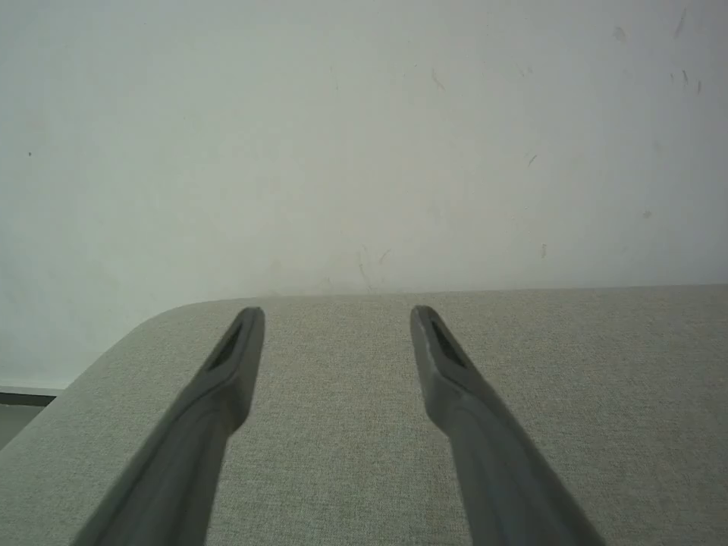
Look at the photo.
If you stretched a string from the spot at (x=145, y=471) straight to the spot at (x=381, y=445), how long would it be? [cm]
About 21.1 cm, straight-line.
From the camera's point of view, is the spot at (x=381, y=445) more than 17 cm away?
Yes
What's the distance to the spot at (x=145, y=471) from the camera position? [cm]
It's 5.8 cm away.
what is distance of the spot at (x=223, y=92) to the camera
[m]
It's roughly 0.488 m from the lens.
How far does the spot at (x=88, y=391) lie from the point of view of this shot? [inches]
Close to 14.1 in.
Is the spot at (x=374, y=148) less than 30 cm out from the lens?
No
